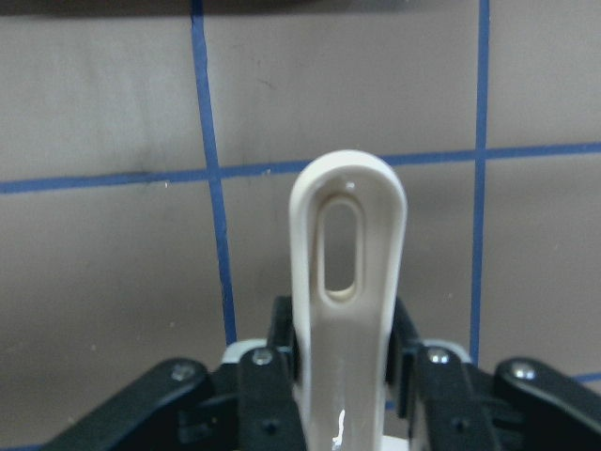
Q1. What's the range from the camera to the point at (229, 218)?
A1. 0.370 m

Q2. Tell me whether the point at (456, 96) is closer to the camera than the point at (302, 405). True or false?
A2. false

Q3. How far into the scene is the point at (72, 144), counting from the camera?
A3. 0.350 m

Q4. how far away is the point at (135, 245) from the camera in this shot
A4. 0.366 m

Q5. Need depth of the point at (551, 153) from the camera.
A5. 0.391 m

Q6. Is the point at (316, 385) nearer than 0.08 m to the camera or not? True or false?
A6. false

Q7. Estimate, in the real 3D scene, the distance from the point at (551, 153) to the point at (456, 96).
A7. 0.104 m

